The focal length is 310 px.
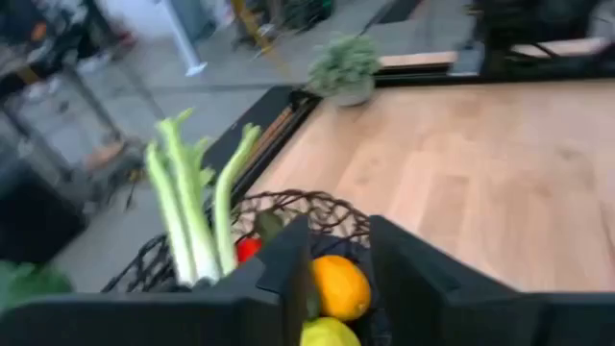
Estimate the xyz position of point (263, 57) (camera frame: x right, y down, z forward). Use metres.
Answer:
(-0.601, -1.544, 4.034)

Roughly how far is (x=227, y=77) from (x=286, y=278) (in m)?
4.075

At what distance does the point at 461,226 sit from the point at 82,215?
2584mm

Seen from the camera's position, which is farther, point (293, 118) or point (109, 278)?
point (109, 278)

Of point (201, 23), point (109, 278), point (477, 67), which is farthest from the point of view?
point (201, 23)

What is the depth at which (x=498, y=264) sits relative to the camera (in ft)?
1.116

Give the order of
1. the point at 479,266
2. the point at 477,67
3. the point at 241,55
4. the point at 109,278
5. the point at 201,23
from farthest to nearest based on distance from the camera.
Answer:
the point at 201,23 → the point at 241,55 → the point at 109,278 → the point at 477,67 → the point at 479,266

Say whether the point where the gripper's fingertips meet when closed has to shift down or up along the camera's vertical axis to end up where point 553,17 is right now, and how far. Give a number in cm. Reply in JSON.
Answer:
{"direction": "up", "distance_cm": 20.6}

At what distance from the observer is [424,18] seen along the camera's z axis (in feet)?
11.658

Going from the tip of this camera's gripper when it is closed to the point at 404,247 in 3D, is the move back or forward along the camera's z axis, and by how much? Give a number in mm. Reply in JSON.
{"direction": "back", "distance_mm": 32}

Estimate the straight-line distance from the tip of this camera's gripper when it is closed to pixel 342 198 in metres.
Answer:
0.379

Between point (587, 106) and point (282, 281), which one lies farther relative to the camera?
point (587, 106)

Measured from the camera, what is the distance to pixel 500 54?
607 millimetres

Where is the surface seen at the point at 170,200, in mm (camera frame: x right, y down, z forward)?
(-154, 27, 343)

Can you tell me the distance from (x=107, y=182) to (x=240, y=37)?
3.037 m

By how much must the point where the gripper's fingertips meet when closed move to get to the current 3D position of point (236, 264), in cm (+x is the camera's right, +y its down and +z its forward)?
(-8.6, 7.3, 21.4)

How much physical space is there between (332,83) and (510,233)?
1.354 feet

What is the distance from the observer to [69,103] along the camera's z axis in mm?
3250

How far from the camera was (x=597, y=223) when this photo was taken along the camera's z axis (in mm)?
347

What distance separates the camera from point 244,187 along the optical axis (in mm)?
557

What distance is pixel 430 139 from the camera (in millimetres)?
537

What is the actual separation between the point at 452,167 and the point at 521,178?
0.090m

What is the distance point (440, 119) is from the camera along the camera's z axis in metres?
0.574

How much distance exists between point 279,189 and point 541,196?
1.247ft

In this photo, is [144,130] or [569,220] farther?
[144,130]

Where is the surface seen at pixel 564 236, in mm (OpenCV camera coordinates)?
(284, 68, 344)

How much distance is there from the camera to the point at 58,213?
6.724 feet
